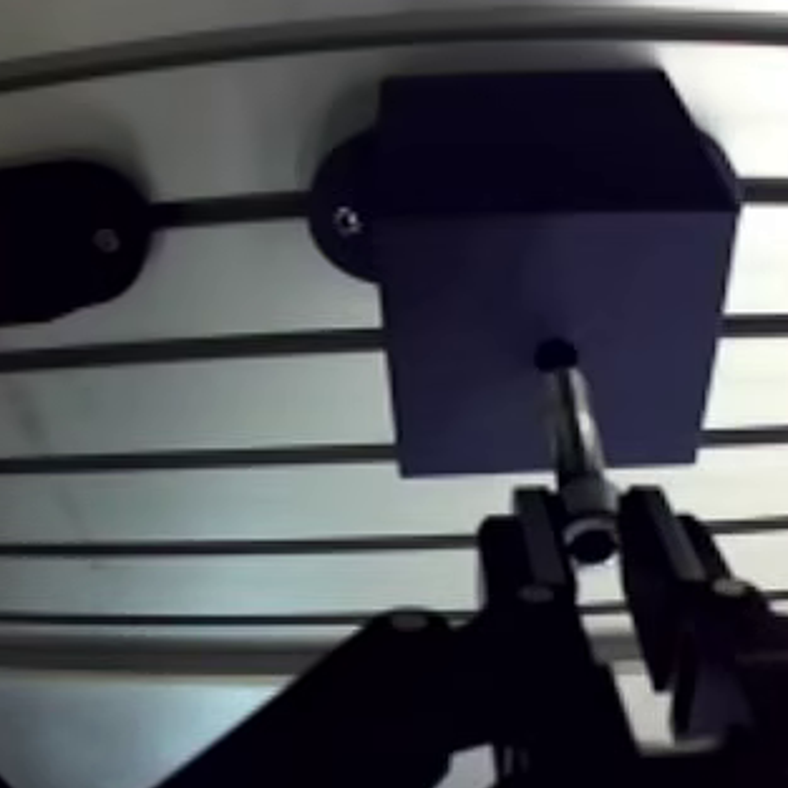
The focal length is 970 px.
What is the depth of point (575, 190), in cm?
19.2
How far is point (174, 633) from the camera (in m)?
0.418
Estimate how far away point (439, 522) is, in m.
0.359
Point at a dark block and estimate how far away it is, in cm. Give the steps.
Pixel: (555, 192)
Edge pixels: (379, 277), (729, 268)
Size in the image = √((729 − 379)² + (277 − 268)²) = 350 px
Physical size ≈ 7.3 cm
Depth = focal length × physical size / size in the image = 970 × 7.3 / 350 = 20.2 cm
